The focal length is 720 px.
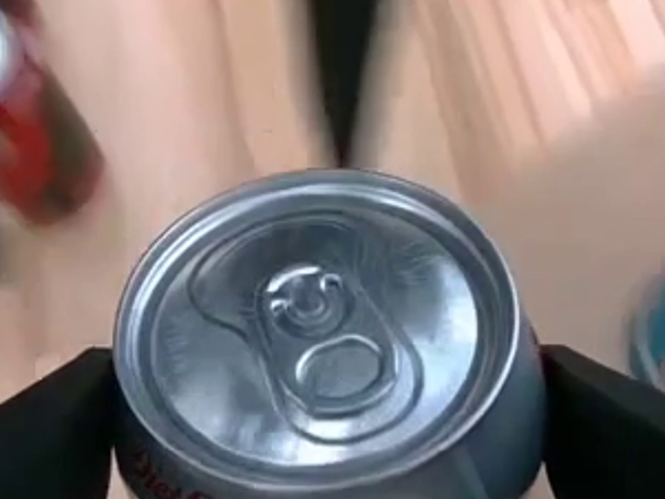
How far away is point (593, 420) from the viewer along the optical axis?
0.300 ft

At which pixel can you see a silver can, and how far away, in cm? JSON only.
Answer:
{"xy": [328, 380], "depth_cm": 8.9}

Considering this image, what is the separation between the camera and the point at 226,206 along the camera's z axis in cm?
10.7

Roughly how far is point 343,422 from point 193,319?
25 millimetres

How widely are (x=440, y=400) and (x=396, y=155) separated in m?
0.332

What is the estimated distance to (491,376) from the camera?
0.089m

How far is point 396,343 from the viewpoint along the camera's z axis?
0.092 m

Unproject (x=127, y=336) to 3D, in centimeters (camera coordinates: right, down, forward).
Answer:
(-2.8, 1.2, 9.5)

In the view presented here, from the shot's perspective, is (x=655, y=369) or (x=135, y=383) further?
(x=655, y=369)

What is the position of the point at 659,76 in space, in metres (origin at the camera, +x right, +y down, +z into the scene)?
(0.112, -0.060, 0.259)

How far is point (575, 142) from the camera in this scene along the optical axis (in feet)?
0.820

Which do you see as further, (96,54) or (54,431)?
(96,54)

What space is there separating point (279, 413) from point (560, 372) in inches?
1.55

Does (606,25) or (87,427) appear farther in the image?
(606,25)

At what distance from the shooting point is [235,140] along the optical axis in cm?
41.3

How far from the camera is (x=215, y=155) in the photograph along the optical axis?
0.410 m

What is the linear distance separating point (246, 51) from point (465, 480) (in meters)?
0.385

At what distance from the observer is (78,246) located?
38.9cm
